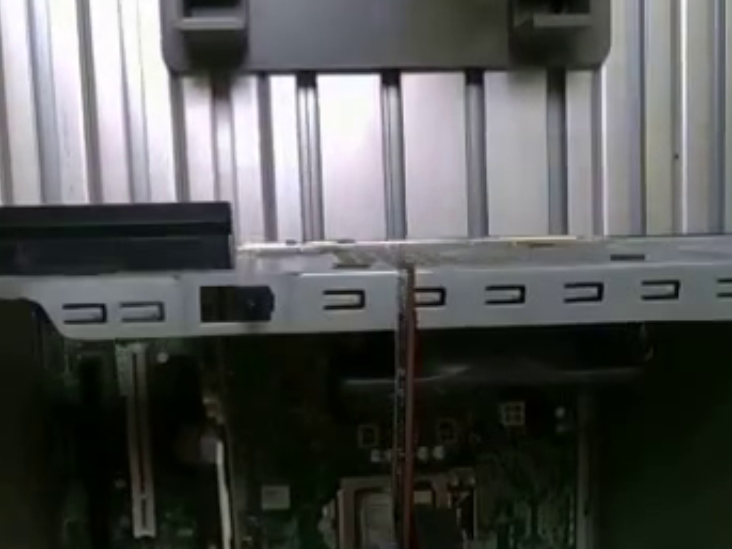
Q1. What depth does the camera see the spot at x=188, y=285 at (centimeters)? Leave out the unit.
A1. 22.3

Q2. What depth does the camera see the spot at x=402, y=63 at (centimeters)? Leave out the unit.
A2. 39.1

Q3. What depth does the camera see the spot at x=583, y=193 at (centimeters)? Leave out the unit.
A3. 40.7

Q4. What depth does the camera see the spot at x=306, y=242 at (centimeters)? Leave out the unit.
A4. 39.4

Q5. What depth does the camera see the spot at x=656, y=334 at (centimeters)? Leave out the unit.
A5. 33.4

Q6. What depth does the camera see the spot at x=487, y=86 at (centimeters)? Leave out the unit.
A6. 40.0

